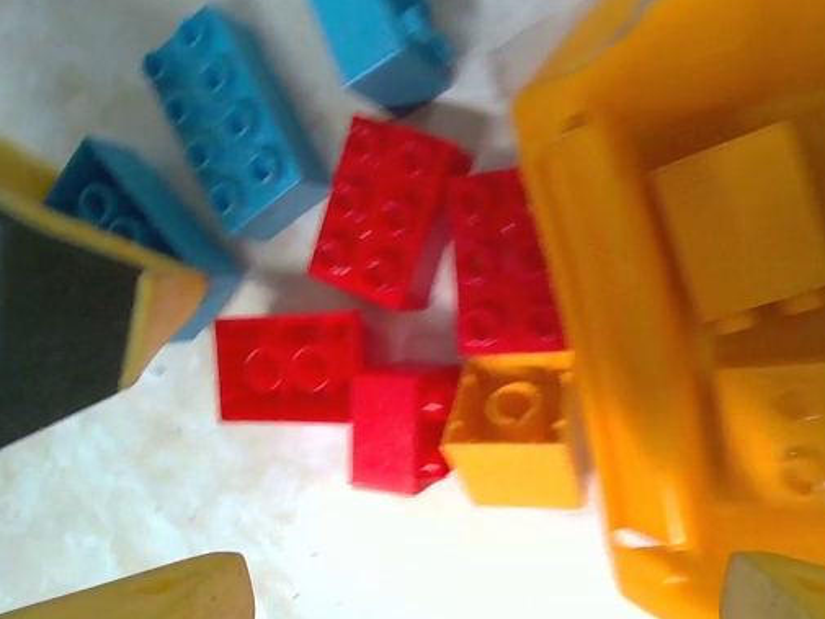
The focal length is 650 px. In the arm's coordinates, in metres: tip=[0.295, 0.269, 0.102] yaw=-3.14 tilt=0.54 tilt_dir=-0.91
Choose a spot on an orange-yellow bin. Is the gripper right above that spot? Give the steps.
Orange-yellow bin: at (615, 351)
Where the gripper would land: (582, 476)
Error right in the image ≈ 0.011 m
Error up in the image ≈ 0.032 m
Image right, in the arm's axes = (cos(yaw), sin(yaw)) = (cos(-3.14), sin(-3.14)) = (-1.000, -0.002)
Image up, in the arm's axes = (-sin(yaw), cos(yaw)) = (0.002, -1.000)
Move = error right * image right + error up * image up = 0.011 * (-1.000, -0.002) + 0.032 * (0.002, -1.000) = (-0.011, -0.032) m
Target = tip + move = (0.295, 0.269) + (-0.011, -0.032) = (0.284, 0.237) m
Length of the move = sqrt((-0.011)^2 + (-0.032)^2) = 0.034 m
Lined up (within 0.02 m)? 0.034 >= 0.02, so no
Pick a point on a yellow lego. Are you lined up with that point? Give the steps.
Yellow lego: at (517, 428)
Where the gripper would land: (582, 476)
Error right in the image ≈ -0.017 m
Error up in the image ≈ 0.011 m
Image right, in the arm's axes = (cos(yaw), sin(yaw)) = (cos(-3.14), sin(-3.14)) = (-1.000, -0.002)
Image up, in the arm's axes = (-sin(yaw), cos(yaw)) = (0.002, -1.000)
Move = error right * image right + error up * image up = -0.017 * (-1.000, -0.002) + 0.011 * (0.002, -1.000) = (0.017, -0.011) m
Target = tip + move = (0.295, 0.269) + (0.017, -0.011) = (0.312, 0.258) m
Length of the move = sqrt(0.017^2 + (-0.011)^2) = 0.02025 m
Lined up (within 0.02 m)? 0.02025 >= 0.02, so no
